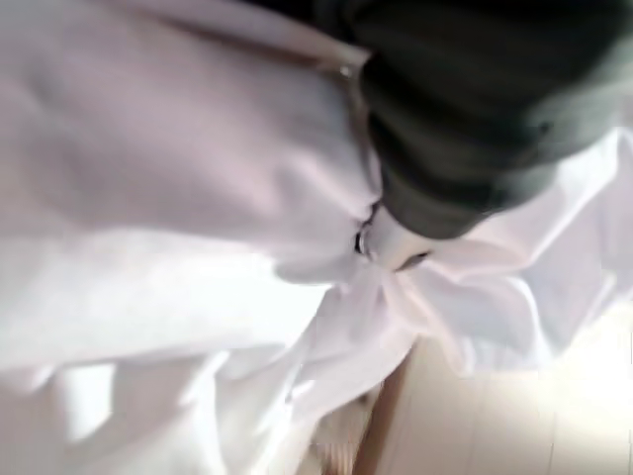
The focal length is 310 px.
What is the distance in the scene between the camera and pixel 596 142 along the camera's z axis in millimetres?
67

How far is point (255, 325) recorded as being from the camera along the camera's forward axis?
105 millimetres

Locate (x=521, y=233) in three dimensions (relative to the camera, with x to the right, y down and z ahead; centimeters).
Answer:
(5.9, -0.7, 9.2)

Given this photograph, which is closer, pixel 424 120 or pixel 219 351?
pixel 424 120

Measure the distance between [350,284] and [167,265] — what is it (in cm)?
6.6

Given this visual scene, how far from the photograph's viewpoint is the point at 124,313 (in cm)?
8.3

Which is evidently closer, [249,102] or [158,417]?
[249,102]

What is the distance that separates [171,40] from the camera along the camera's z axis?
0.069 m

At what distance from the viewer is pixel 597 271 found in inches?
5.27

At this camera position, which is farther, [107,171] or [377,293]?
[377,293]

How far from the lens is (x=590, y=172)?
90 mm

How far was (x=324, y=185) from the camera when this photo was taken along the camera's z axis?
87mm

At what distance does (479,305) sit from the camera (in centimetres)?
11.0

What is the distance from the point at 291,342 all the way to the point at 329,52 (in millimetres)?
99

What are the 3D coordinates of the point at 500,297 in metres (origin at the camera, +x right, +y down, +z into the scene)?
(0.062, 0.015, 0.109)

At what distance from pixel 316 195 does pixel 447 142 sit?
0.037 metres

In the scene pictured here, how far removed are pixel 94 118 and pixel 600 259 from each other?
0.609 ft

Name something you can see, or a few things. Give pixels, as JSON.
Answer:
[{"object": "dark ribbed cover", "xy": [465, 110]}]
